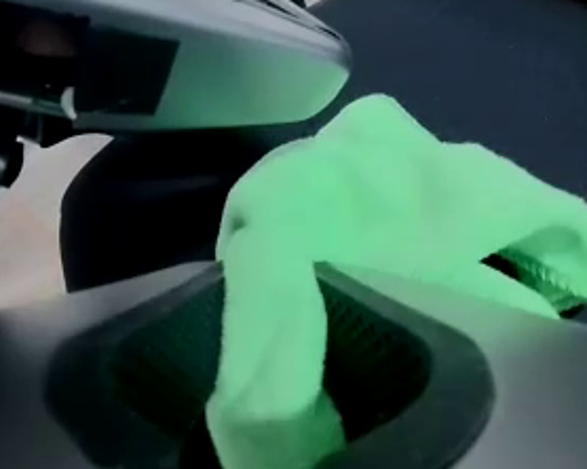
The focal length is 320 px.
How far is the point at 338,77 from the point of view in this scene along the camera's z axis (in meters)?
0.08

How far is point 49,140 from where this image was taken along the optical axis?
10.2 cm

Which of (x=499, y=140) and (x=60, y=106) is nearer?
(x=60, y=106)

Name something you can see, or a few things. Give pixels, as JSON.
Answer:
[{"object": "green cloth", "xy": [423, 199]}]

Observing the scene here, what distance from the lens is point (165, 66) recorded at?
52 mm

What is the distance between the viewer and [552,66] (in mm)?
146

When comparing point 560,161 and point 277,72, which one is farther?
point 560,161

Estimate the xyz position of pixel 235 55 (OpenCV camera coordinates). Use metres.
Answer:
(-0.012, -0.036, 0.058)

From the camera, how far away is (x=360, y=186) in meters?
0.12

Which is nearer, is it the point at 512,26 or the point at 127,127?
the point at 127,127

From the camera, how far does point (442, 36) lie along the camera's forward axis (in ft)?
0.56

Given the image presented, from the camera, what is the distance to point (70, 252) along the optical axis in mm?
163

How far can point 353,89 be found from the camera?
0.16 metres

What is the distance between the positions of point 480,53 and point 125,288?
216mm

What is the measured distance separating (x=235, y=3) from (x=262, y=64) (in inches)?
0.61

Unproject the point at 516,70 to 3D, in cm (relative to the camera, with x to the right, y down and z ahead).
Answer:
(13.4, -8.3, 14.9)

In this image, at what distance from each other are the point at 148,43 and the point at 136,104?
0.01 m

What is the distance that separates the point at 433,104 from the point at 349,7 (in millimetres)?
117
